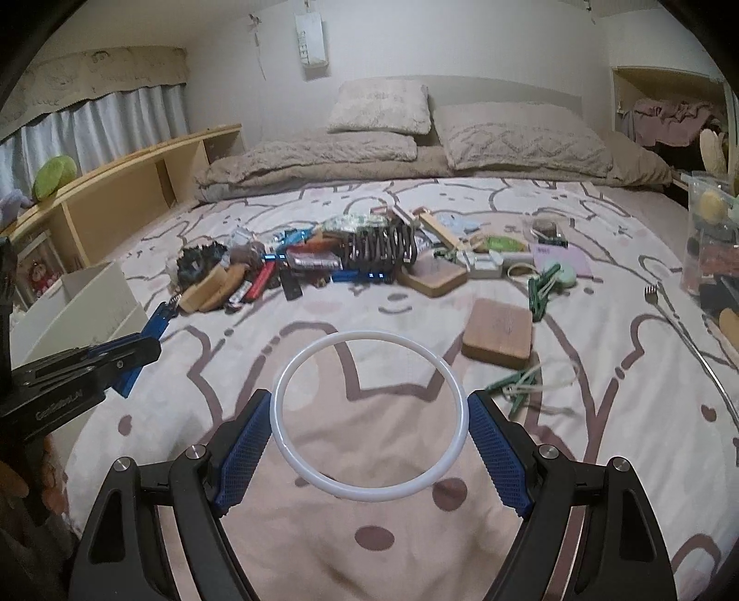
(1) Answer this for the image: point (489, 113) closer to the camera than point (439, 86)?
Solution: Yes.
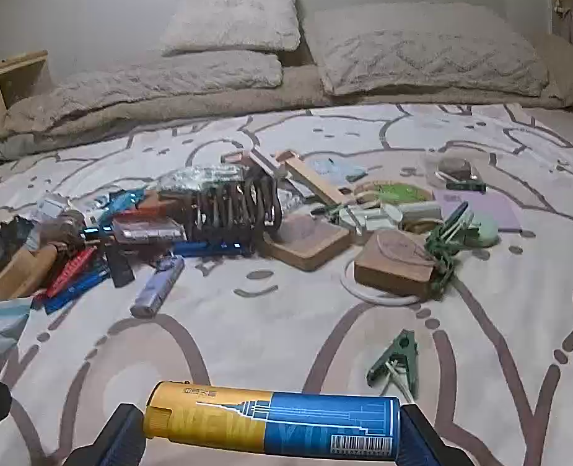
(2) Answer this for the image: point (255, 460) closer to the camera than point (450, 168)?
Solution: Yes.
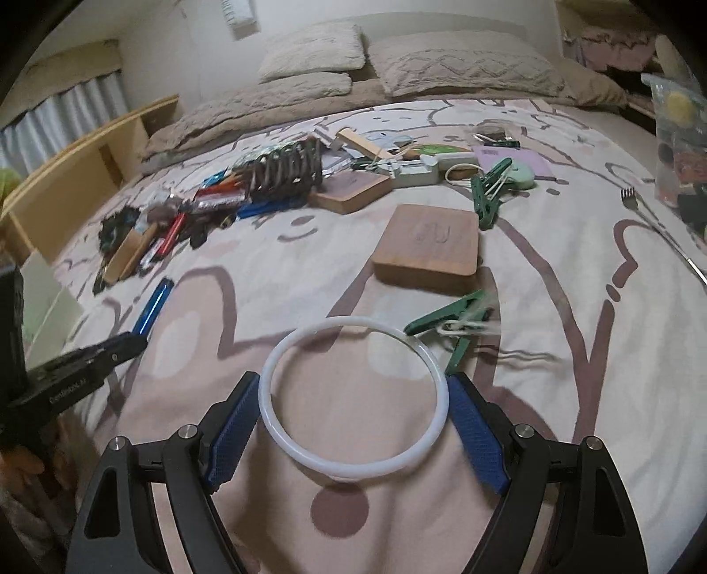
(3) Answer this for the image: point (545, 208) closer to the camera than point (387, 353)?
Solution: No.
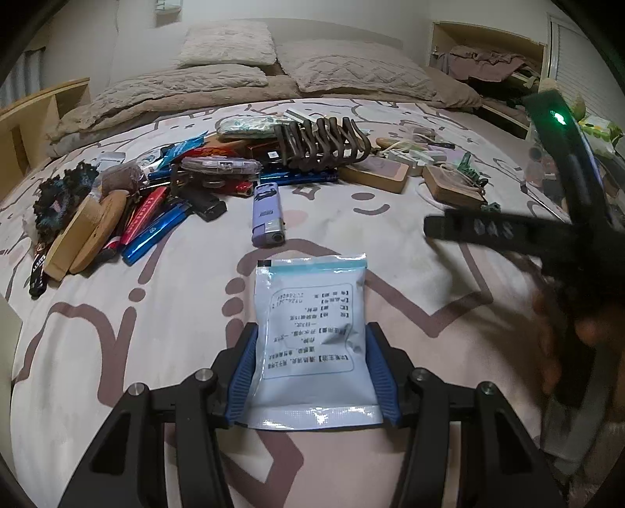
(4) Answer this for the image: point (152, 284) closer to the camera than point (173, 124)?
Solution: Yes.
